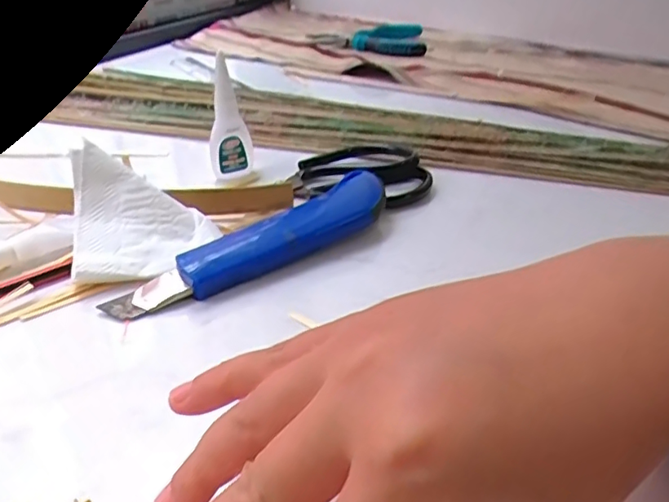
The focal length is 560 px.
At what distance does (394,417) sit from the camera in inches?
4.97

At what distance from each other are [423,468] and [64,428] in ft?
0.564

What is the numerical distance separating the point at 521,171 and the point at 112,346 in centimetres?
30.1

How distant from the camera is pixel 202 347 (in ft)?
0.870

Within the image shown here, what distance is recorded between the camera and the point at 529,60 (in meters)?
0.607

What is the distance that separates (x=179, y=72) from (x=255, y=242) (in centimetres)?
38.6

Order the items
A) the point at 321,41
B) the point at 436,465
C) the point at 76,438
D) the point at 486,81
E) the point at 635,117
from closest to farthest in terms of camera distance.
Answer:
the point at 436,465 → the point at 76,438 → the point at 635,117 → the point at 486,81 → the point at 321,41

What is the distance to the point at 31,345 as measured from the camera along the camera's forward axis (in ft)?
0.878

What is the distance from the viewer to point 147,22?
717 millimetres

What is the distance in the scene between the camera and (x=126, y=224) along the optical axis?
32.1 cm

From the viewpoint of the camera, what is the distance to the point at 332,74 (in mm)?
583

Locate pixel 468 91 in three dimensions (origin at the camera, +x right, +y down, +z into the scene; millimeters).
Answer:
(137, -163, 575)

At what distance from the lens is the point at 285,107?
0.473 m

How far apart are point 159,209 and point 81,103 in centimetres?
24.9

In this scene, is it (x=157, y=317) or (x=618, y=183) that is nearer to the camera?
(x=157, y=317)

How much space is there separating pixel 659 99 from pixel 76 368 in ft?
1.861

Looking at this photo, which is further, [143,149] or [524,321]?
[143,149]

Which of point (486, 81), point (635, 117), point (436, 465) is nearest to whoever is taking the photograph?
point (436, 465)

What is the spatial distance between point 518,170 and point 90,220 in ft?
0.957

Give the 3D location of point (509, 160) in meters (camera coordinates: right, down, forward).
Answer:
(0.130, -0.068, 0.420)

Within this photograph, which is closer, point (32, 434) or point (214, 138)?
point (32, 434)

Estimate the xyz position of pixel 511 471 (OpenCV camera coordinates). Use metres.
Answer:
(0.040, 0.049, 0.126)

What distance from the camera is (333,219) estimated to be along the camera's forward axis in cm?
32.5
